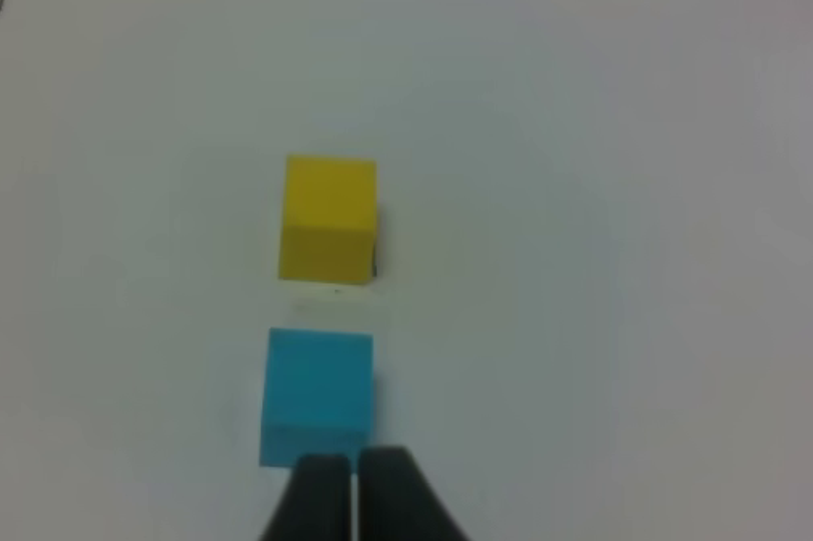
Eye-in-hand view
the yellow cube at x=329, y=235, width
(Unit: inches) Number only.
1.5
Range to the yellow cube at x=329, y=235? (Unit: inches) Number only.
16.0
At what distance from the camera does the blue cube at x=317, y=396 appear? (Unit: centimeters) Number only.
35.5
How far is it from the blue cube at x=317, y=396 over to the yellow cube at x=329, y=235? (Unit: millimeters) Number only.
78
